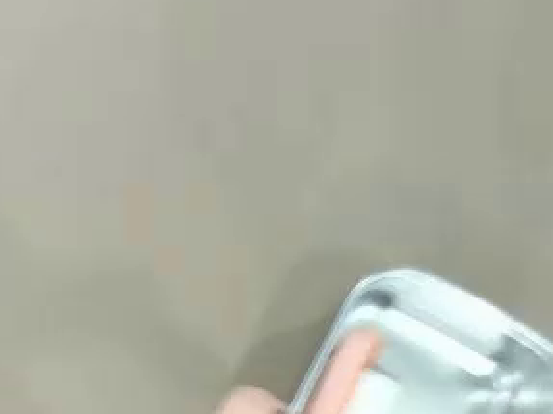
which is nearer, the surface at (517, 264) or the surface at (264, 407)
surface at (264, 407)
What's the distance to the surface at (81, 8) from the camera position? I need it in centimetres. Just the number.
39.5
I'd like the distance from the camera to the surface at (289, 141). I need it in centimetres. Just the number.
39.2
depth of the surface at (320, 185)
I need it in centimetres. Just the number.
38.8
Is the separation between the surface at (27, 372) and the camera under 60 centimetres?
Yes
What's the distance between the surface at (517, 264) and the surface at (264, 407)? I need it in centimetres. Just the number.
24.5
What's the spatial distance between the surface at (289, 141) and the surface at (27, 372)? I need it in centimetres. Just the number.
18.9
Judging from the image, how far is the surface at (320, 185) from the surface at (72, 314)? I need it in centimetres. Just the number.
15.1
